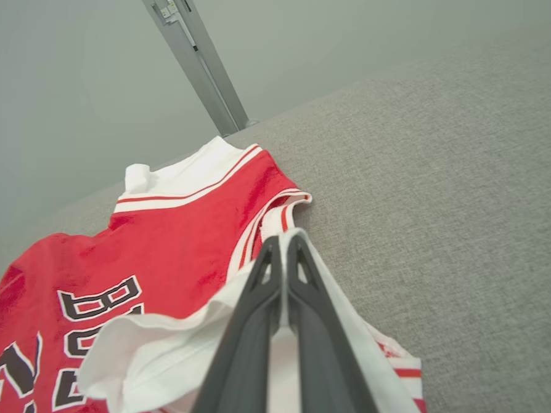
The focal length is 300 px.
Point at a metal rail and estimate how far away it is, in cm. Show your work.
Position in the image: (196, 61)
Endpoints: (182, 70), (216, 50)
Apparent size = sqrt((216 - 182)^2 + (70 - 50)^2) = 39 px
Actual size: about 7.3 cm
Distance from the camera = focal length * actual size / apparent size = 300 * 7.3 / 39 = 56.2 cm
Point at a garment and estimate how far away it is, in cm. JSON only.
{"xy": [174, 247], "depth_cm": 24.5}
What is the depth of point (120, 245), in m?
0.271
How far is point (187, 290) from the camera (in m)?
0.206
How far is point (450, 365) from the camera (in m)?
0.135
